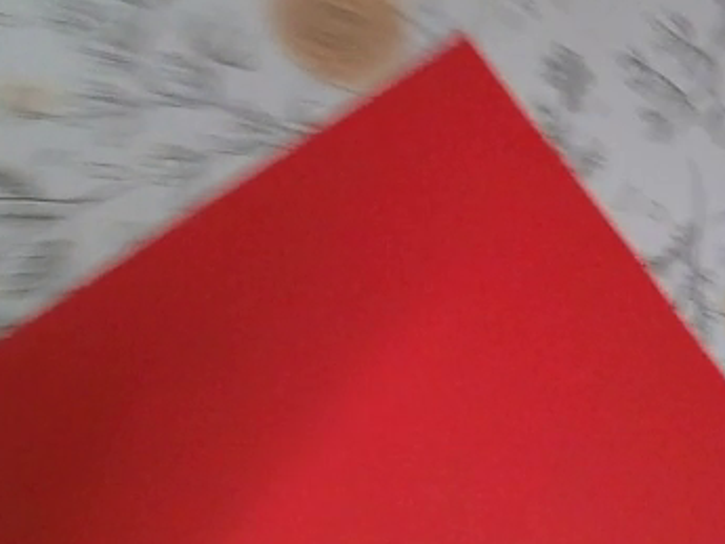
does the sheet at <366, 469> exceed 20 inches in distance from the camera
No

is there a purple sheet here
No

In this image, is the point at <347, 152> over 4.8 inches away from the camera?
Yes

